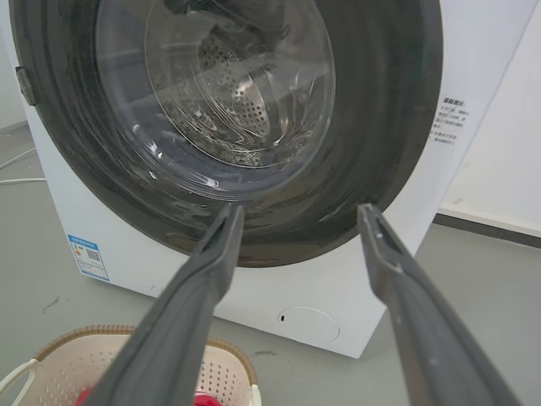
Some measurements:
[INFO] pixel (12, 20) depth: 35.7 centimeters
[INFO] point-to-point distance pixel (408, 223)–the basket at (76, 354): 50.4 centimeters
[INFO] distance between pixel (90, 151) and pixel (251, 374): 38.2 centimeters
